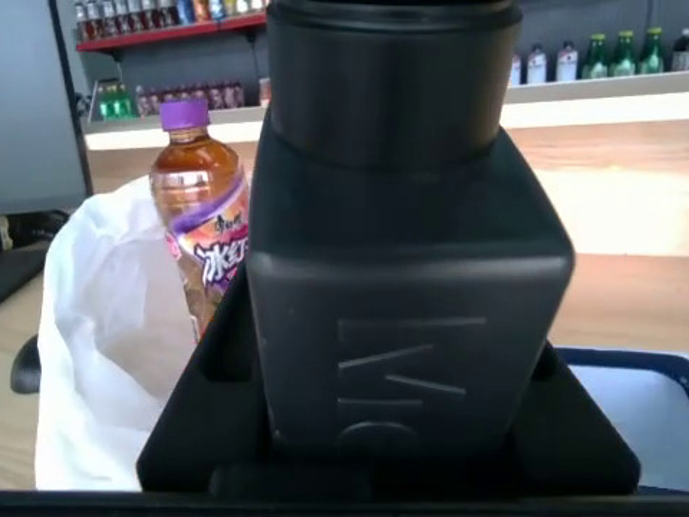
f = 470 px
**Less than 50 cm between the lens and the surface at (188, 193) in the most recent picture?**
yes

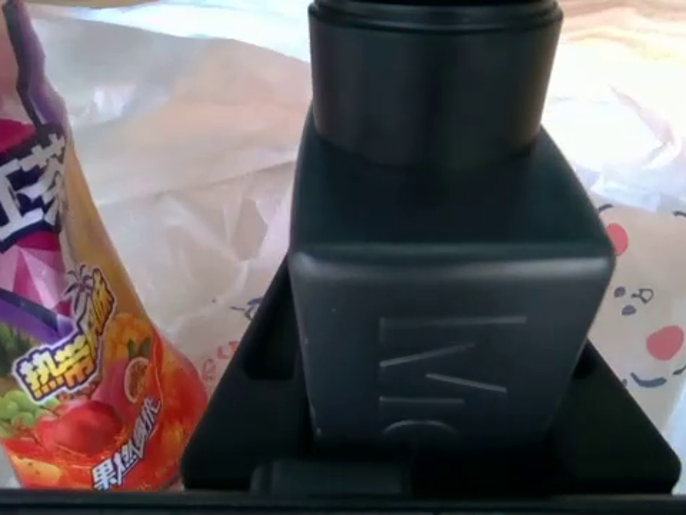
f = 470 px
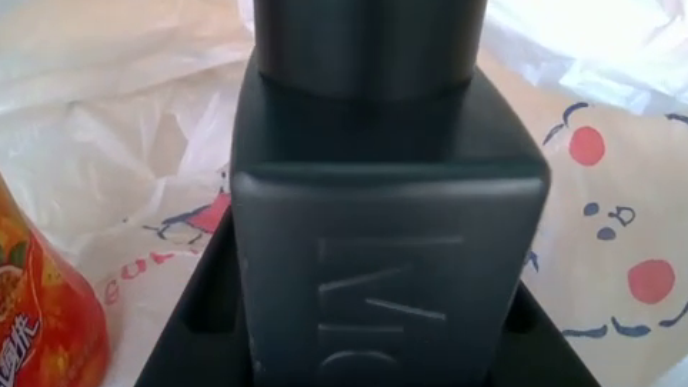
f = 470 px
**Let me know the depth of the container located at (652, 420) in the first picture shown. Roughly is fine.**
23 cm

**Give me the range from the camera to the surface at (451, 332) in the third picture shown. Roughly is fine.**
6 cm

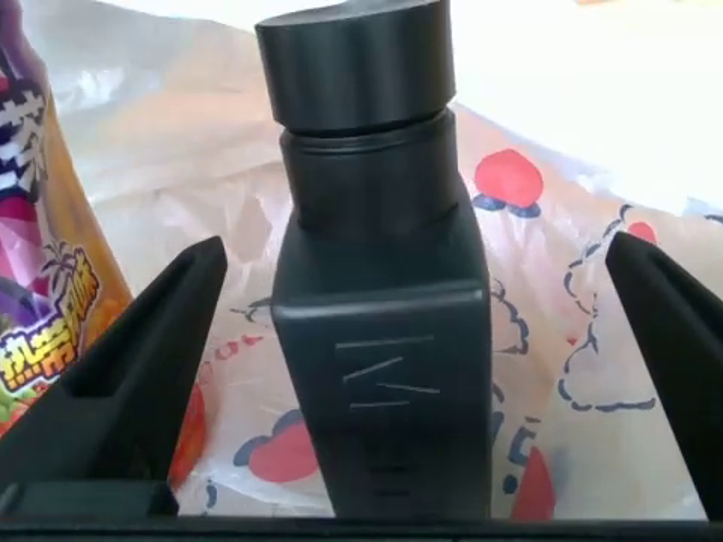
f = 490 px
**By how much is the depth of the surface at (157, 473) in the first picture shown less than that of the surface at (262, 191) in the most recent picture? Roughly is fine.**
22 cm

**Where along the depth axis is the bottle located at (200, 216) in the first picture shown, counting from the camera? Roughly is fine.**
29 cm

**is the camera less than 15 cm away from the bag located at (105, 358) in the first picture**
no

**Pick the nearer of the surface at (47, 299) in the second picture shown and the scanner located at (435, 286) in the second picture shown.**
the scanner located at (435, 286) in the second picture shown

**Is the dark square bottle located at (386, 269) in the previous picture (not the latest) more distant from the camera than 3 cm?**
yes

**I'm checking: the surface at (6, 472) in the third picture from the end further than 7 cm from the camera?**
yes

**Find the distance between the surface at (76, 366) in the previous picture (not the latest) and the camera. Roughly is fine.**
13 cm

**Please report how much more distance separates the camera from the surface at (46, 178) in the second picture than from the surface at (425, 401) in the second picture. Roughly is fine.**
5 cm

